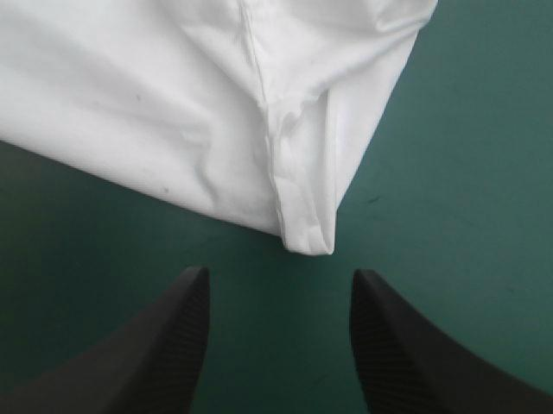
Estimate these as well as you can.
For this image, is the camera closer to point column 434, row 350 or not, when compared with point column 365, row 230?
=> Yes.
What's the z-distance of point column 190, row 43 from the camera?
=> The distance between the lens and point column 190, row 43 is 243 mm.
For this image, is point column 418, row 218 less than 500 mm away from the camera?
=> Yes.
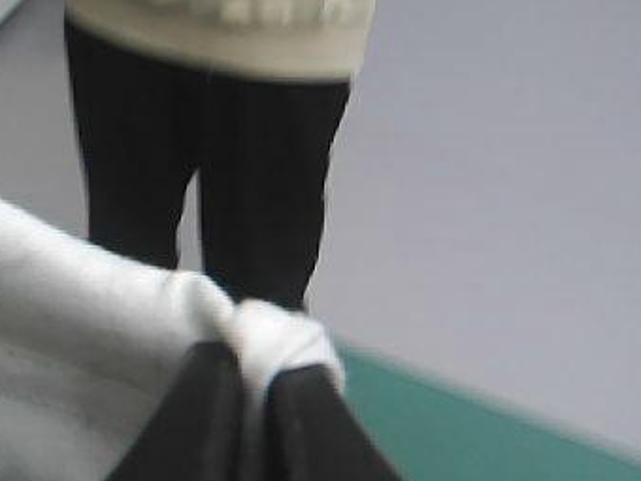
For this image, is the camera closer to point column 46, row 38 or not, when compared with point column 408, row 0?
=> Yes.
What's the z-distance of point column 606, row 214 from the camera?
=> The distance between the lens and point column 606, row 214 is 2469 mm.
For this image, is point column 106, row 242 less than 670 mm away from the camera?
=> No.
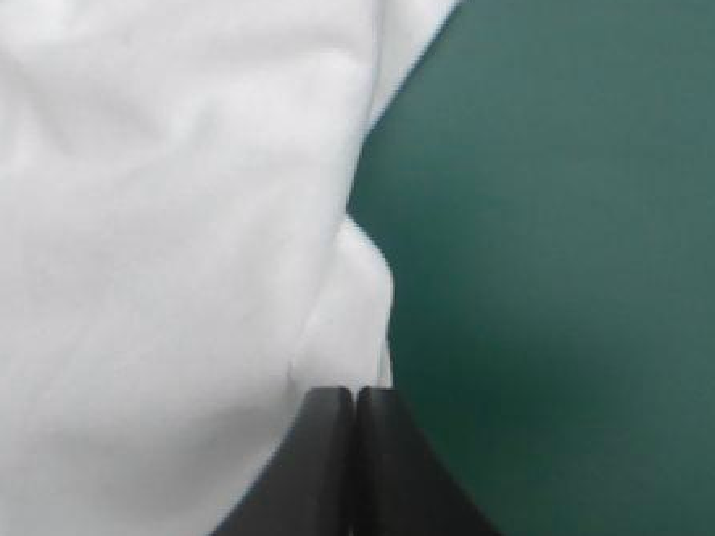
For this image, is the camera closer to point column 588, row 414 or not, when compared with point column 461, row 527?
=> No.
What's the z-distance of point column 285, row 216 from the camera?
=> The distance between the lens and point column 285, row 216 is 164 mm.
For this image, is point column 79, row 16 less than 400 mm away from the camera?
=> Yes.
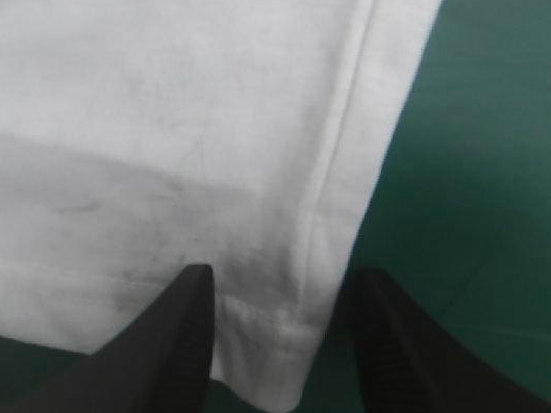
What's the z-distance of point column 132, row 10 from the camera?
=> The distance between the lens and point column 132, row 10 is 100 mm.
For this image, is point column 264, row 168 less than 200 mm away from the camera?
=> Yes.
